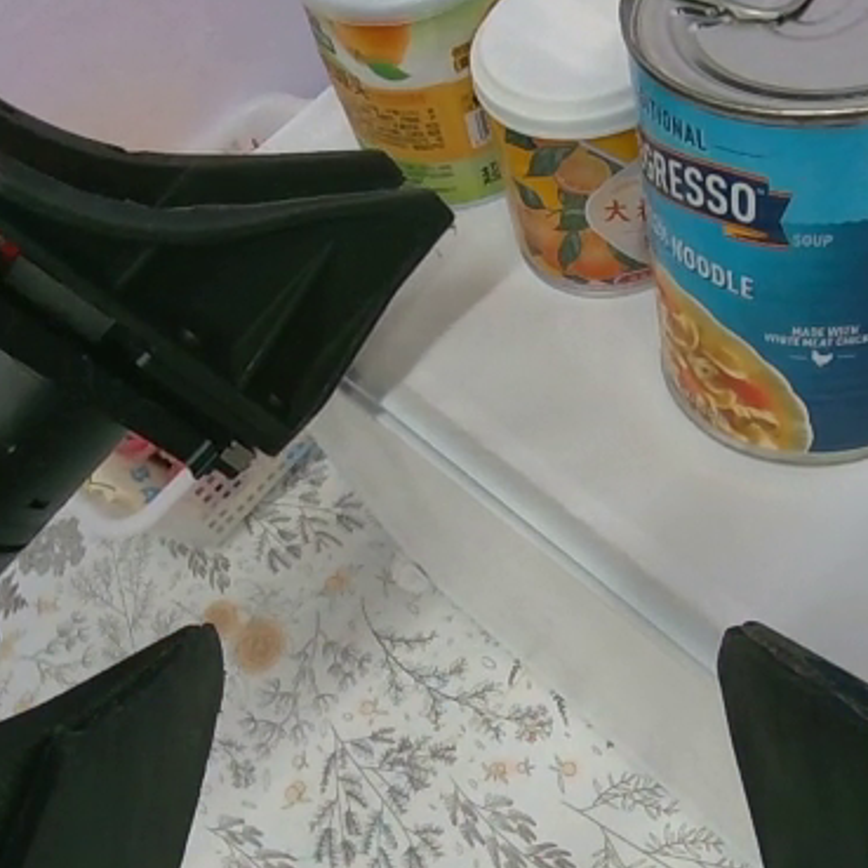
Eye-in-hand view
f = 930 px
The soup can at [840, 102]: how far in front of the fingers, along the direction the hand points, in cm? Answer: 8
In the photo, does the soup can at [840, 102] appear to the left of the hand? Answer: No.
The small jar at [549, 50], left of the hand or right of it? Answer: right
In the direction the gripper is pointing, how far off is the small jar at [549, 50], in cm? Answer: 17
